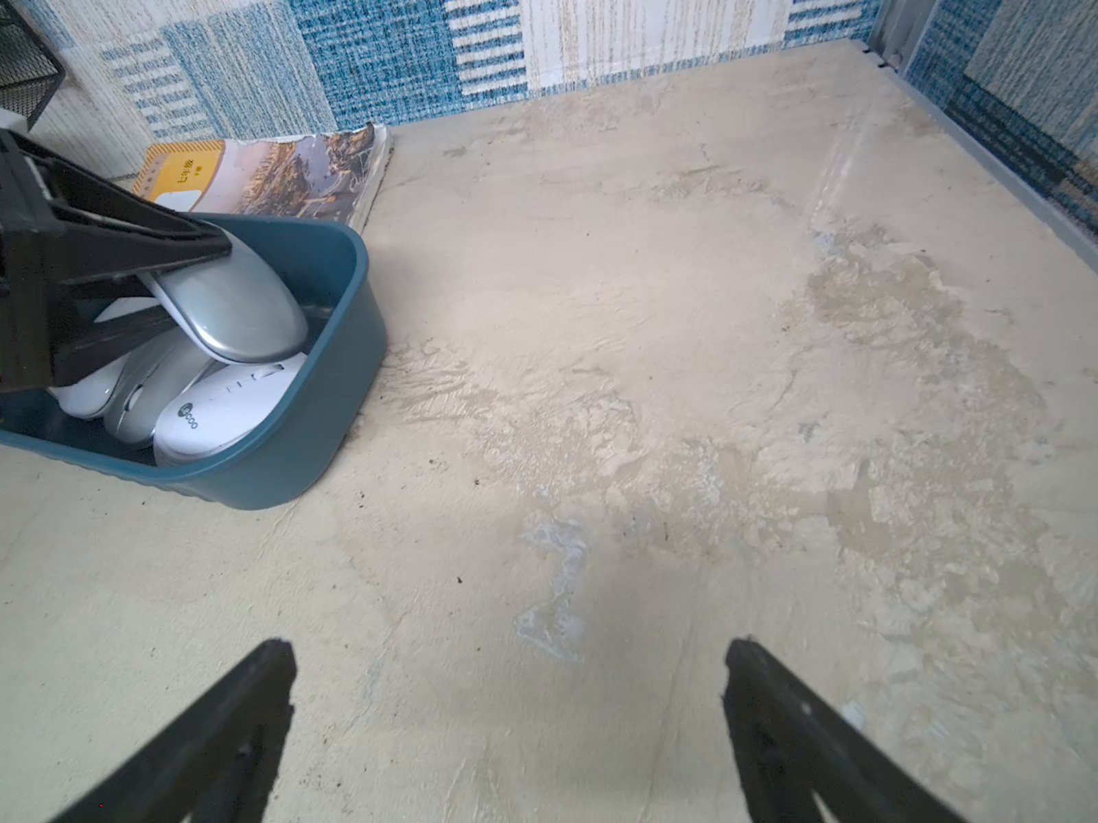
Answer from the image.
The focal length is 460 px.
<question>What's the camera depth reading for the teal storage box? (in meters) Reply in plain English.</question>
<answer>Maybe 0.243 m.</answer>
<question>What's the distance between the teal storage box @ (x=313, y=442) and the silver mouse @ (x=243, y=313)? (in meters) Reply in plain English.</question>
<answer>0.070 m or so.</answer>
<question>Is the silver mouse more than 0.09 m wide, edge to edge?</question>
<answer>no</answer>
